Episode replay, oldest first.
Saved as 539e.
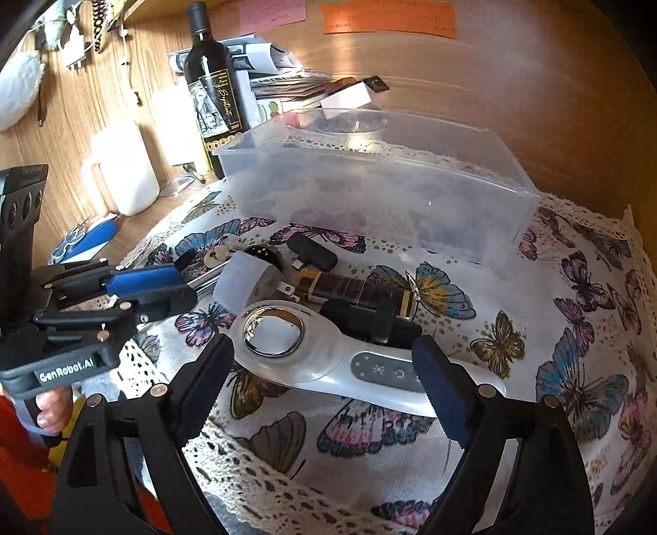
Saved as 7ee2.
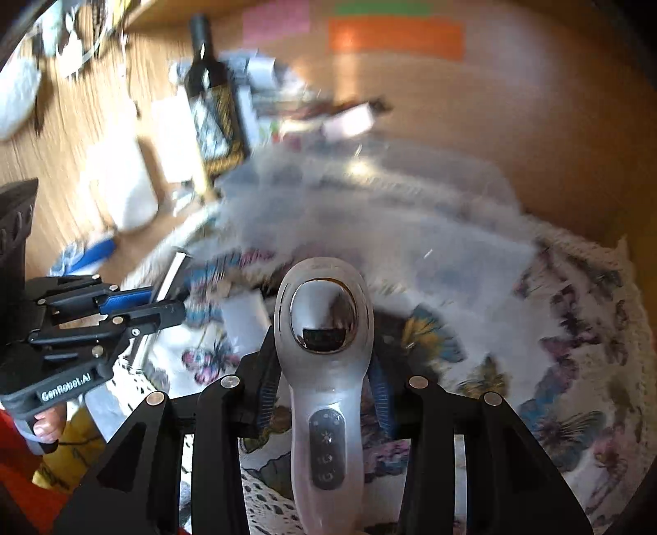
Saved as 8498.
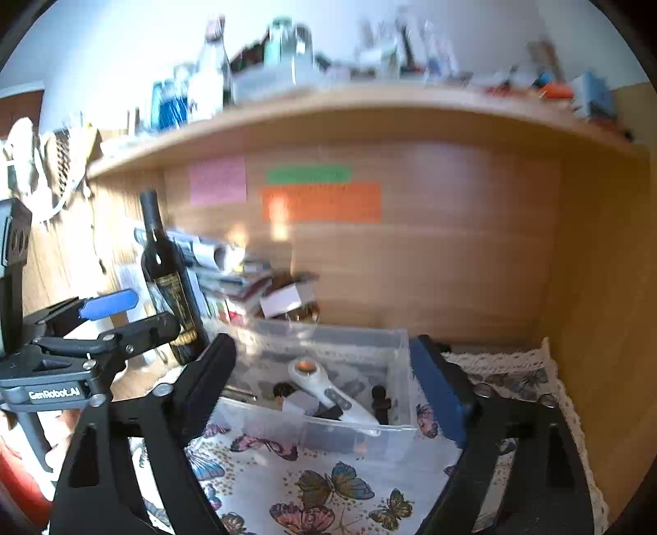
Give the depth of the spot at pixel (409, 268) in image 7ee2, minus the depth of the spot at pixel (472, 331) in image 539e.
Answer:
79 mm
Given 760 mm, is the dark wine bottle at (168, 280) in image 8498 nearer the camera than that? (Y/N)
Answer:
Y
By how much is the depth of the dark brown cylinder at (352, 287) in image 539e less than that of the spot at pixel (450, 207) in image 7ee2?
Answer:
132 mm
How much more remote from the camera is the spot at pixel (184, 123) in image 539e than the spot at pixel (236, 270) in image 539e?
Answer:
188 mm
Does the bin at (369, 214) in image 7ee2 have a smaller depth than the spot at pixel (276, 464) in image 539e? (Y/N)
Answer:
N
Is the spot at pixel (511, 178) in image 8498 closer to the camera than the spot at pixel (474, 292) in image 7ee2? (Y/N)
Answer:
N
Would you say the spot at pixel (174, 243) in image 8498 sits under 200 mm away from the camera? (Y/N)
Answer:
N
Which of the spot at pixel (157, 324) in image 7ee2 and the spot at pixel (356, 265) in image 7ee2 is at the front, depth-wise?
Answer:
the spot at pixel (157, 324) in image 7ee2
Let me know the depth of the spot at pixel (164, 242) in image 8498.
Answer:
318 mm
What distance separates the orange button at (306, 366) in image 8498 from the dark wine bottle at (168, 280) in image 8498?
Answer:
230 mm
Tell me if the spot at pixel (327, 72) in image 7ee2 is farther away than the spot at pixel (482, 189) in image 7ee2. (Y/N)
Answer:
Y
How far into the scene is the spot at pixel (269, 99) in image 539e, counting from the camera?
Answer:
292 mm
